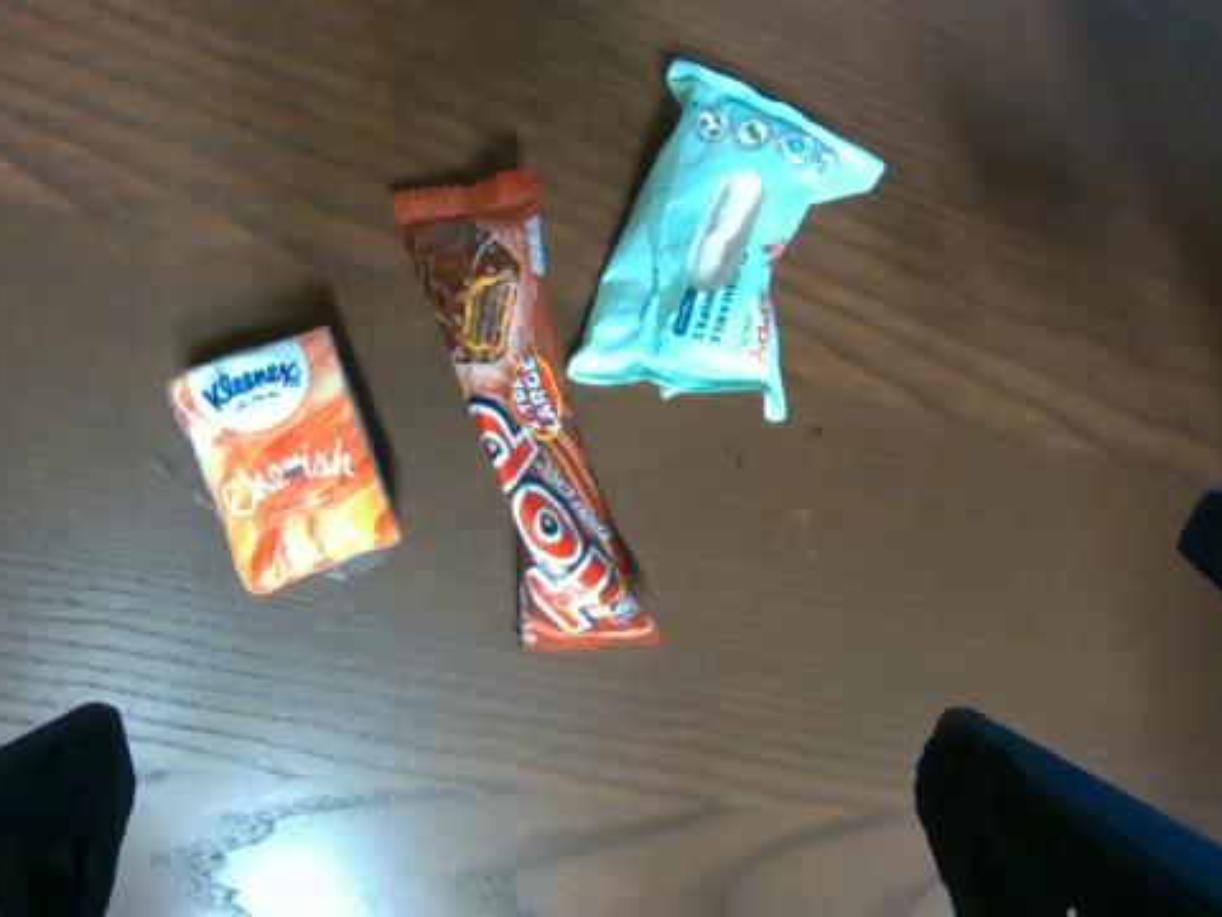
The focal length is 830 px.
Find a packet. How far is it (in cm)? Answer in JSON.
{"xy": [752, 164], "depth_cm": 28.3}
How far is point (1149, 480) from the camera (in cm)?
39.8
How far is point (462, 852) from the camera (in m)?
0.317
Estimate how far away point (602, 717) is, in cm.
32.8
